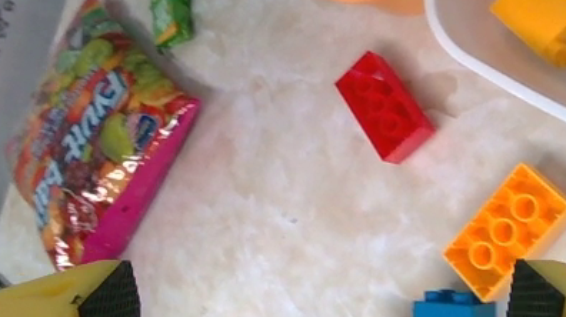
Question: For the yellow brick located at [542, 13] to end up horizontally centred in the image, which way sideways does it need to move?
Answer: left

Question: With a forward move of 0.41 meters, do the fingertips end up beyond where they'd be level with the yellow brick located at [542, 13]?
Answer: Yes

